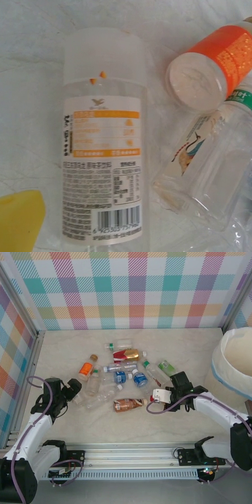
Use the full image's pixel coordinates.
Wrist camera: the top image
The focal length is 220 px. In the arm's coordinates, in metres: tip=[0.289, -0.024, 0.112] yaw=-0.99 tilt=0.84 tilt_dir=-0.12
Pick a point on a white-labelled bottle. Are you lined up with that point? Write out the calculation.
White-labelled bottle: at (102, 168)
Going straight down, the gripper lands at: (113, 189)
Offset right in the image: about -0.005 m
Offset up in the image: about 0.012 m
Image right, in the arm's axes = (cos(yaw), sin(yaw)) = (cos(-0.99), sin(-0.99)) = (0.549, -0.836)
Image up, in the arm's axes = (-sin(yaw), cos(yaw)) = (0.836, 0.549)
Move = offset right * image right + offset up * image up = -0.005 * (0.549, -0.836) + 0.012 * (0.836, 0.549) = (0.007, 0.011) m
Goal = tip + move = (0.289, -0.024) + (0.007, 0.011) = (0.296, -0.013) m
Distance to move = sqrt(0.007^2 + 0.011^2) = 0.013 m
Lined up (within 0.02 m)? 0.013 < 0.02, so yes
